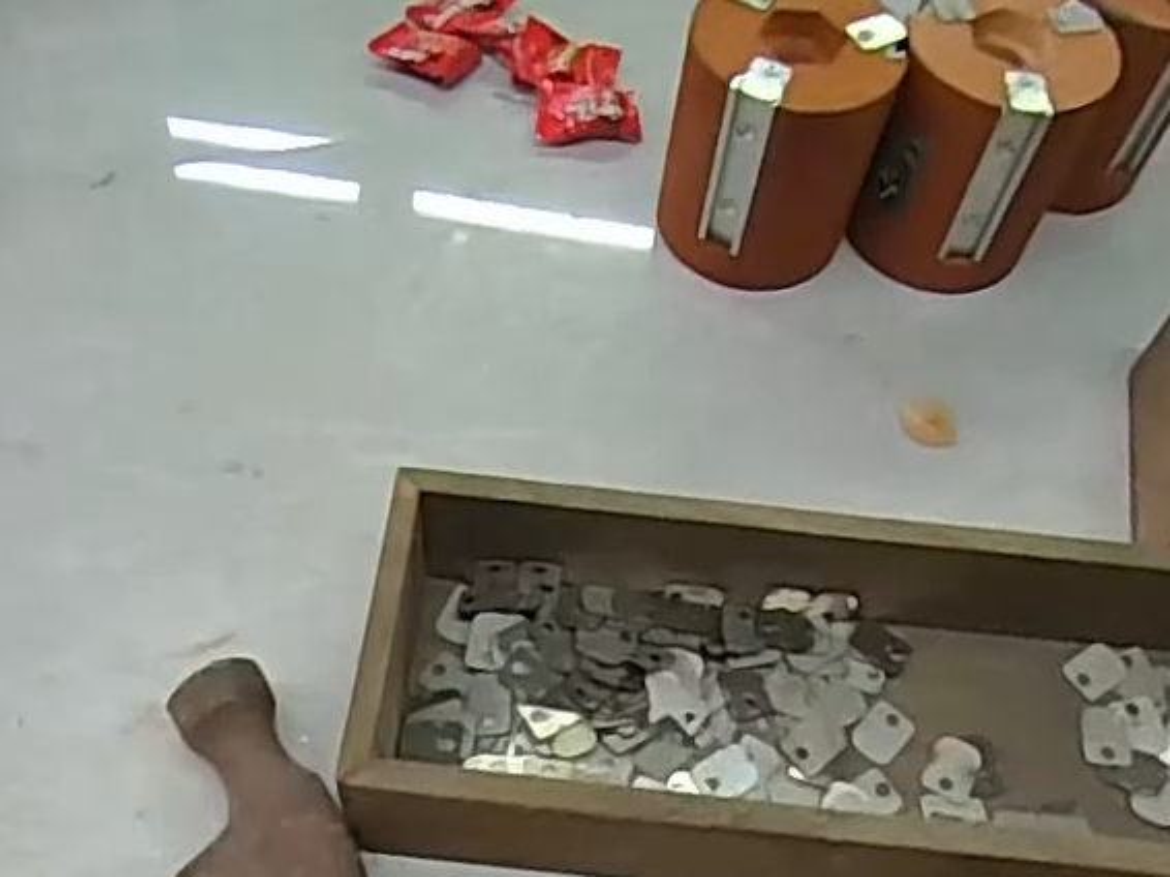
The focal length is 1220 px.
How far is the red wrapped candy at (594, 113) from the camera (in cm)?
54.2
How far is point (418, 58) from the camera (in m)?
0.55
